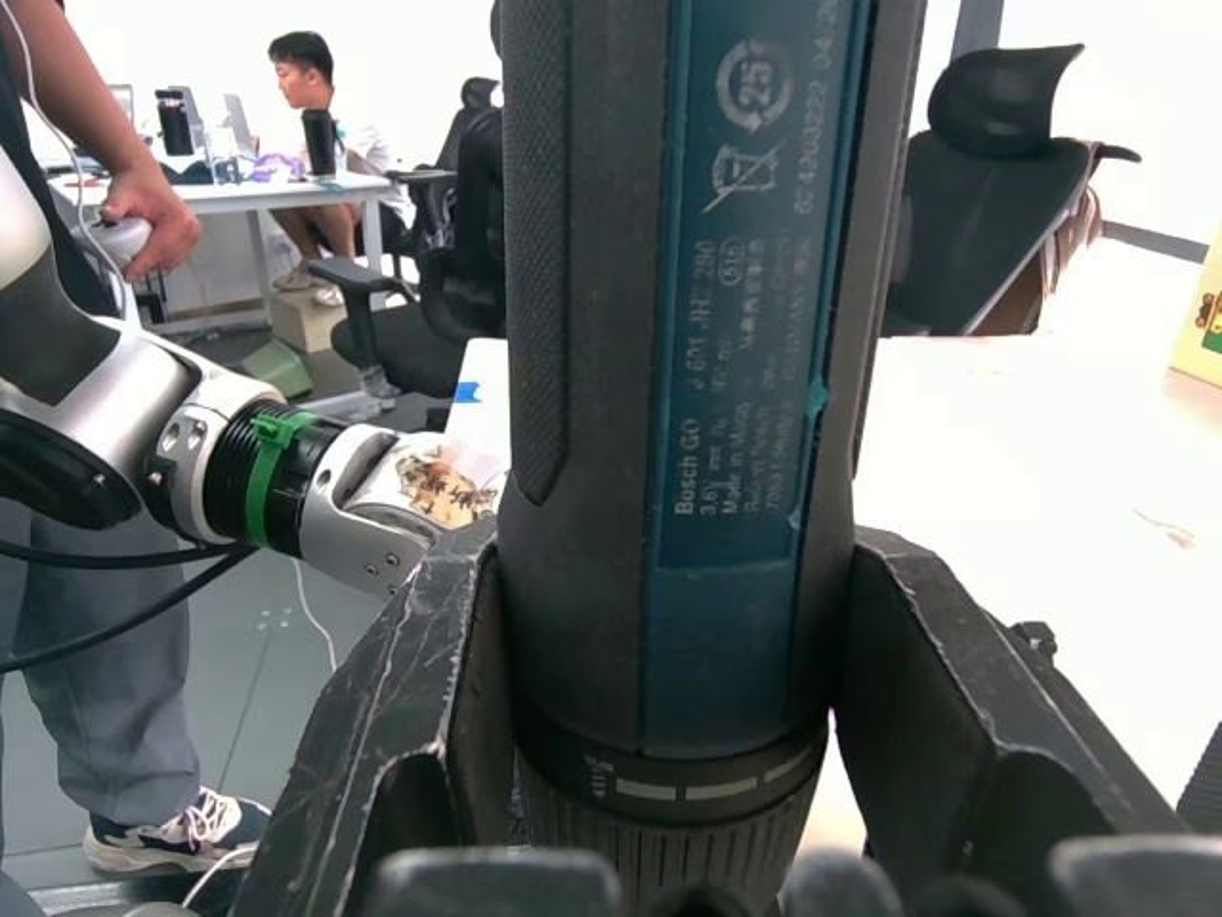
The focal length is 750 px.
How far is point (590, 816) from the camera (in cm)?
7.9
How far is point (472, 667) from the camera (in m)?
0.07
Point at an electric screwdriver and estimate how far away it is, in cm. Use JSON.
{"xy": [694, 344], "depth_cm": 6.1}
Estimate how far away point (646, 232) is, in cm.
5.9
